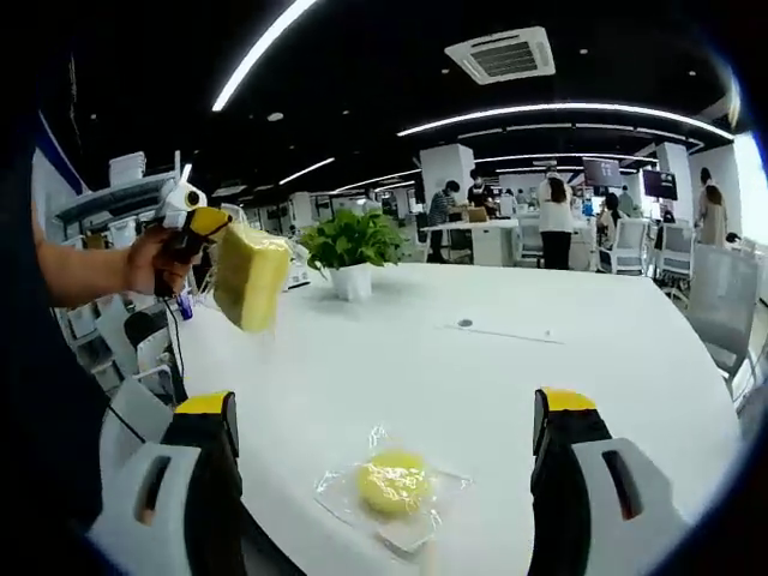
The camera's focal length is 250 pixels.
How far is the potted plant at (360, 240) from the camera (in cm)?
88.2
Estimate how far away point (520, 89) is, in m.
2.309
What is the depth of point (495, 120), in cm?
376.3
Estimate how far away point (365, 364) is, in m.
0.503
